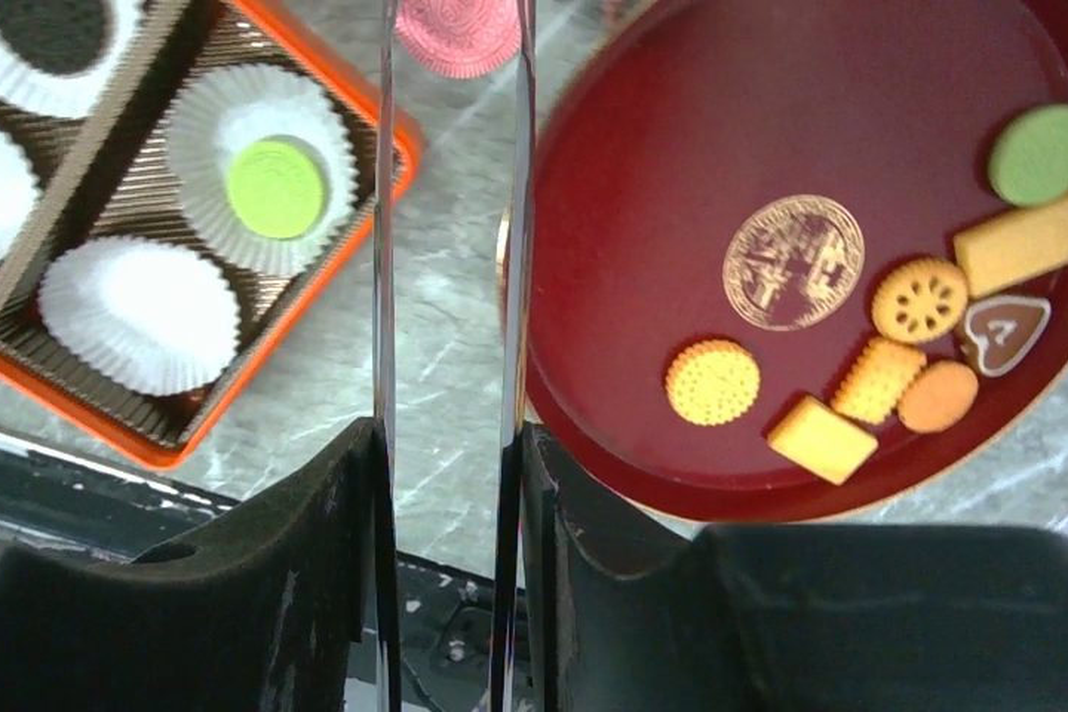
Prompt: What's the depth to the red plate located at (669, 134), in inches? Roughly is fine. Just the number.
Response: 12

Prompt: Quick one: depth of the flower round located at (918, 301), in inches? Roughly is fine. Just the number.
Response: 13

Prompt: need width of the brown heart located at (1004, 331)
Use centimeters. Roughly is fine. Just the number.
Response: 4

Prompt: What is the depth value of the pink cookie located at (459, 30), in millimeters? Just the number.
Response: 208

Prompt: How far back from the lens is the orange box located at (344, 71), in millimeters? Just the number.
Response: 253

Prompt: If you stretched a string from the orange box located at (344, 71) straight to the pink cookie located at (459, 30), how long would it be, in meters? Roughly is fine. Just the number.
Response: 0.06

